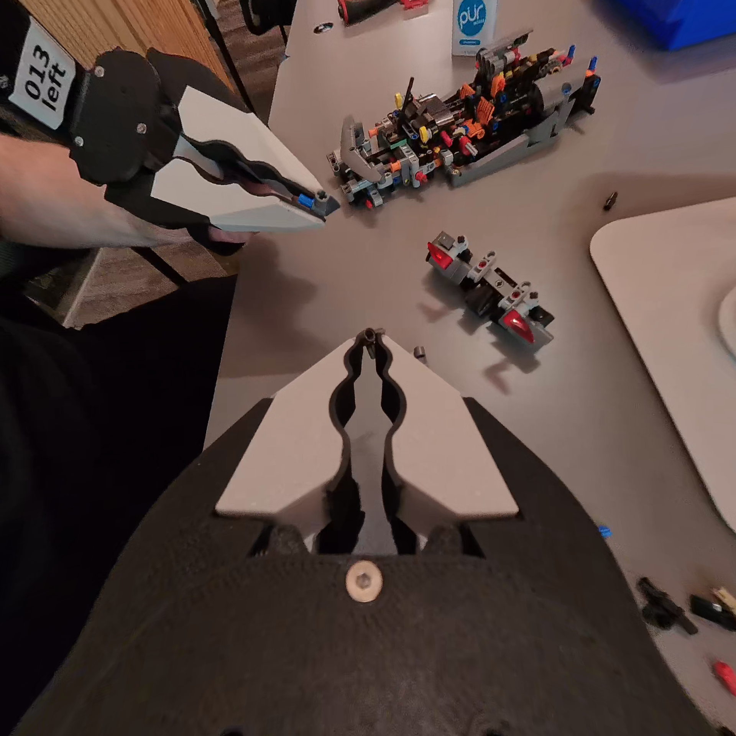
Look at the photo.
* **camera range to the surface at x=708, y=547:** 15.1 cm
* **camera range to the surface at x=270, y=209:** 16.9 cm
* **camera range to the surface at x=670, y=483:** 16.5 cm
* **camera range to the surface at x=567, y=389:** 19.6 cm
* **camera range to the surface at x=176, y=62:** 17.2 cm
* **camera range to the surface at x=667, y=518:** 15.9 cm
